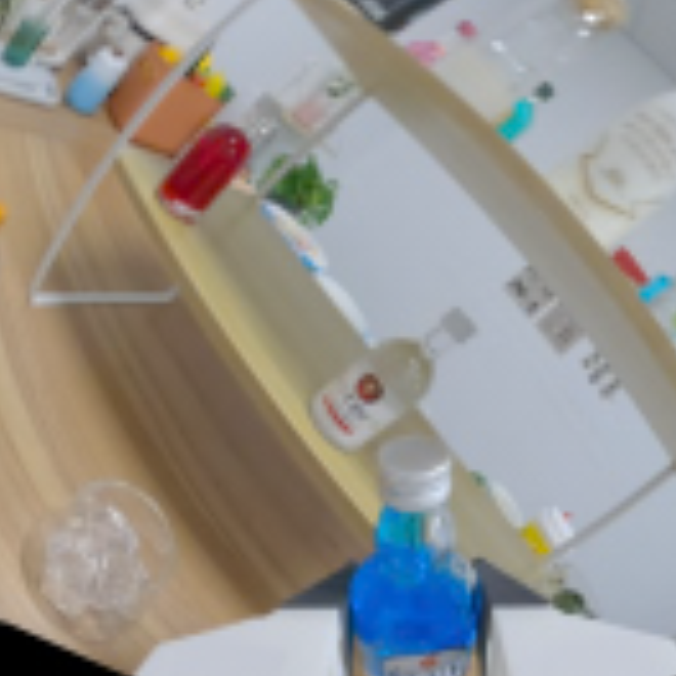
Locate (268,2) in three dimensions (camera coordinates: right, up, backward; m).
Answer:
(-0.233, 0.927, -0.967)

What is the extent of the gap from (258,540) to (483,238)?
1.85 m

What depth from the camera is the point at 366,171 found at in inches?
83.80

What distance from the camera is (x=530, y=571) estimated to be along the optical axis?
324 millimetres

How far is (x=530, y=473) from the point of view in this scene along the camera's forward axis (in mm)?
1919

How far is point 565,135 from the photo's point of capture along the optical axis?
1.76 meters

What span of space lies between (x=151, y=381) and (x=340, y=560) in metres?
0.26

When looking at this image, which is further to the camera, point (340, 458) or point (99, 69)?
point (99, 69)

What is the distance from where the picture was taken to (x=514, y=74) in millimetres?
200

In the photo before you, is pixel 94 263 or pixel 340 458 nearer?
pixel 340 458

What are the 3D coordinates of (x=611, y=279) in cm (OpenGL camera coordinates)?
(11.8, 2.7, -16.7)

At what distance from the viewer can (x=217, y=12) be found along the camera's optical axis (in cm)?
90.4

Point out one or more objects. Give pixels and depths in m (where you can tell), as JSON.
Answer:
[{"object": "small blue bottle", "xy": [417, 591], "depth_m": 0.091}, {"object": "clear glass", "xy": [94, 560]}, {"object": "round red label", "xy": [376, 391], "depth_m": 0.228}, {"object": "shelf", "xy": [524, 161], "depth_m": 0.178}, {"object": "white bottle", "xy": [658, 156], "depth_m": 0.166}]

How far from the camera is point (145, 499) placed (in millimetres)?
217

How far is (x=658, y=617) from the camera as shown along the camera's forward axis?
1652 millimetres

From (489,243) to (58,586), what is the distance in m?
2.03

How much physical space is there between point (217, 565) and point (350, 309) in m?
0.47

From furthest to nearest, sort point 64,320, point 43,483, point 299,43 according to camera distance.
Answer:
point 299,43 > point 64,320 > point 43,483
